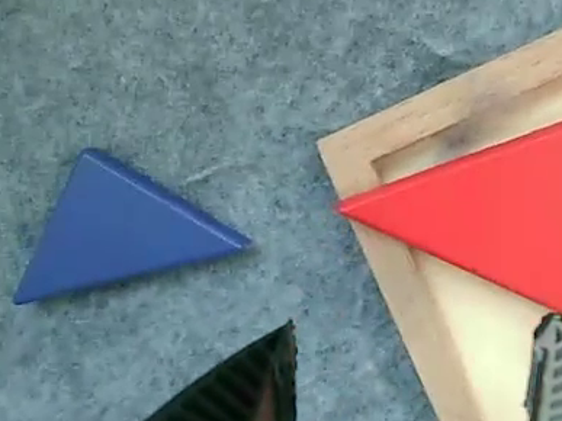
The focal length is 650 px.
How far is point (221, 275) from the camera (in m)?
0.17
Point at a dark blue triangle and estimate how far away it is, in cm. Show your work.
Position in the image: (115, 227)
Edges: (102, 151), (133, 276)
Size in the image = sqrt((133 - 102)**2 + (276 - 151)**2) = 129 px
Physical size ~ 3.2 cm
Depth = focal length * physical size / size in the image = 650 * 3.2 / 129 = 16.1 cm
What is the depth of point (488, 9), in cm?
15.2
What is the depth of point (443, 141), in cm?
15.4
